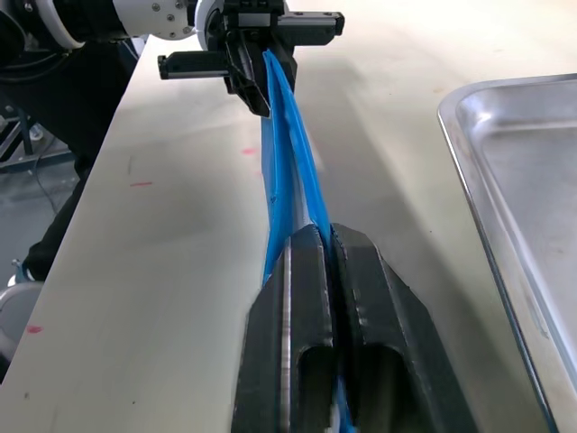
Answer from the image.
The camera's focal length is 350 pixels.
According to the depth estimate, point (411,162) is 22.2 cm from the camera.
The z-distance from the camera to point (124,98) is 36.2 cm.
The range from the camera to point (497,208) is 17.4 cm.
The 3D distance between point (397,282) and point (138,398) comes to 13.4 cm.
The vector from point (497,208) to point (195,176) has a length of 18.9 cm.
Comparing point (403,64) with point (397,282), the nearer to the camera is point (397,282).
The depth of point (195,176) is 25.1 cm.
